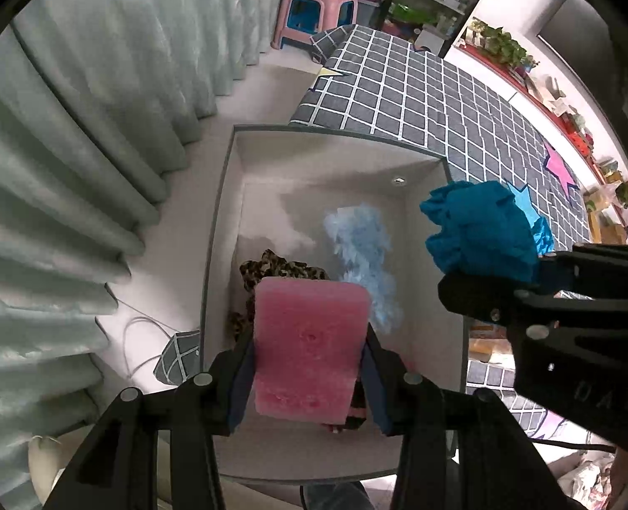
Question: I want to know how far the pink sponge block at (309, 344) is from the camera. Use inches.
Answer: ~3.9 inches

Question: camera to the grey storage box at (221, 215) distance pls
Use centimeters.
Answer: ~18.6 centimeters

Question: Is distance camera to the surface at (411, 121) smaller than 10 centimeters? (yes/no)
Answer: No

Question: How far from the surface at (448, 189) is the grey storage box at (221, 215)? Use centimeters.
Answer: ~15.7 centimeters

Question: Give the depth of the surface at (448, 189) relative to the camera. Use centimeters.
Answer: ~12.7 centimeters

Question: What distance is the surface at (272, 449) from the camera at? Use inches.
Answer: ~7.0 inches

